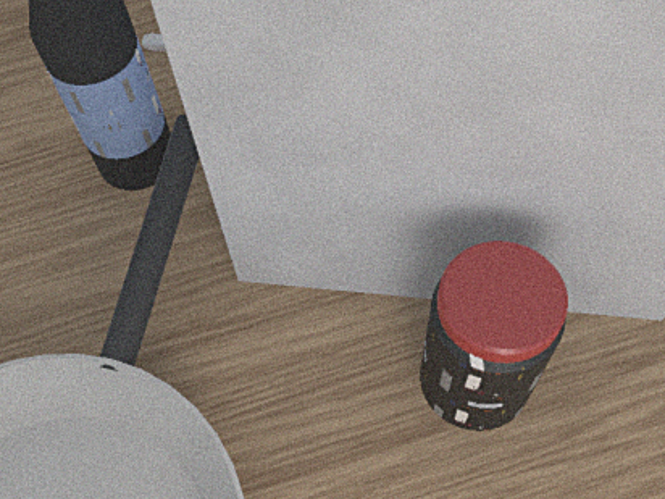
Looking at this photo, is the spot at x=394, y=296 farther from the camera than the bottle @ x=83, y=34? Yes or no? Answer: Yes.
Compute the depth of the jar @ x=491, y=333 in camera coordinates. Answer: 15.3 inches.
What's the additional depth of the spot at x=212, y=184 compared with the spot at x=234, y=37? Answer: 4.0 inches.
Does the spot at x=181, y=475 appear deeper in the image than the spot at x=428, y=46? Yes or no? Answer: Yes.
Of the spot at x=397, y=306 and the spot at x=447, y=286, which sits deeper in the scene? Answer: The spot at x=397, y=306.
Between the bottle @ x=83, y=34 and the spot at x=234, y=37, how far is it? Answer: 6.2 inches.
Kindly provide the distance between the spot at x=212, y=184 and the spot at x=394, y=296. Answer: 6.2 inches.
